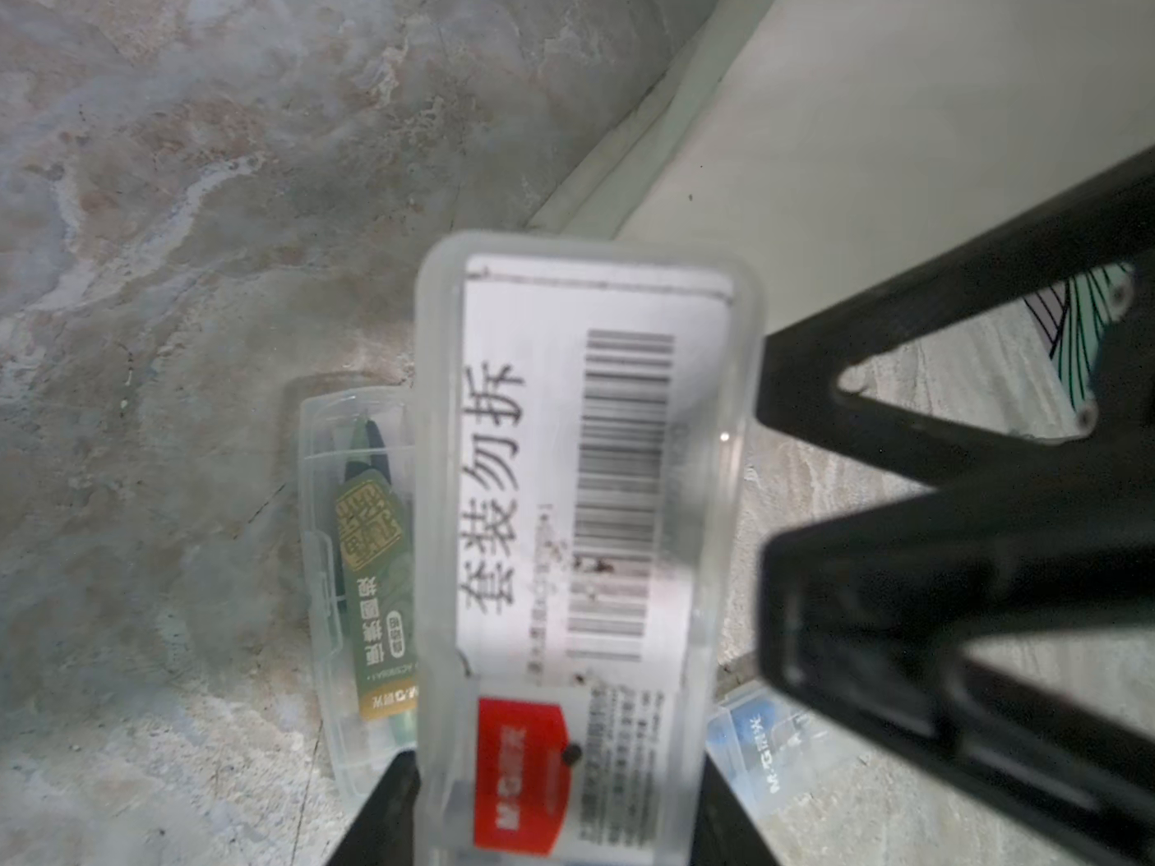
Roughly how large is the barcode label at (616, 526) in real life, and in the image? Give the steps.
True size ~ 4.3 cm
Edges: (606, 659), (631, 332)
Apparent size = sqrt((631 - 606)**2 + (659 - 332)**2) = 328 px
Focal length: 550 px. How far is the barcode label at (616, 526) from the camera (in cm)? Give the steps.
Distance from the camera = focal length * true size / apparent size = 550 * 4.3 / 328 = 7.2 cm
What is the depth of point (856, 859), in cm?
25.2
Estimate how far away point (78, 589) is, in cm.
16.1
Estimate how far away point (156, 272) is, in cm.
19.2
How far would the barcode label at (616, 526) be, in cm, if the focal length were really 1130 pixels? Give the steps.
Distance from the camera = focal length * true size / apparent size = 1130 * 4.3 / 328 = 14.8 cm
